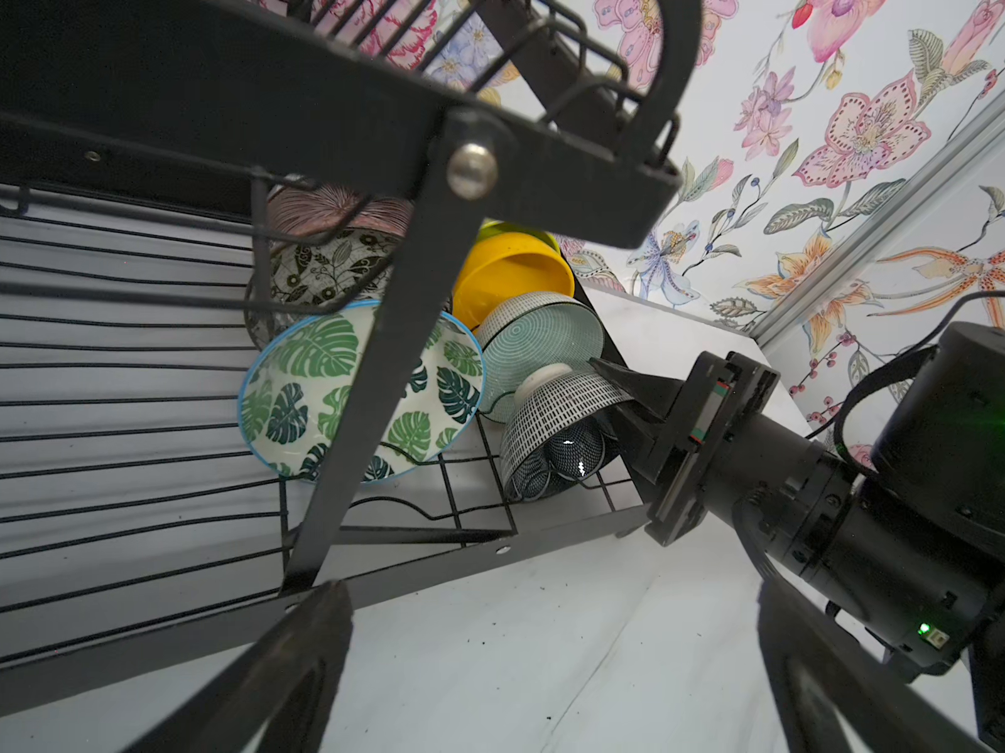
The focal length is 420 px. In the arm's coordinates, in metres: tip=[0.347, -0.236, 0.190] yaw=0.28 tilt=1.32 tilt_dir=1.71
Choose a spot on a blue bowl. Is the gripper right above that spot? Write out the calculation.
Blue bowl: at (546, 424)
Going straight down, the gripper lands at: (373, 740)
Gap right in the picture ~ 0.041 m
Gap up in the picture ~ 0.125 m
Picture right, in the arm's axes = (cos(yaw), sin(yaw)) = (cos(0.28), sin(0.28)) = (0.961, 0.276)
Picture up, in the arm's axes = (-sin(yaw), cos(yaw)) = (-0.276, 0.961)
Move = gap right * picture right + gap up * picture up = 0.041 * (0.961, 0.276) + 0.125 * (-0.276, 0.961) = (0.005, 0.131) m
Goal = tip + move = (0.347, -0.236) + (0.005, 0.131) = (0.352, -0.105) m
Distance to move = sqrt(0.005**2 + 0.131**2) = 0.131 m
Lined up (within 0.02 m)? 0.131 >= 0.02, so no
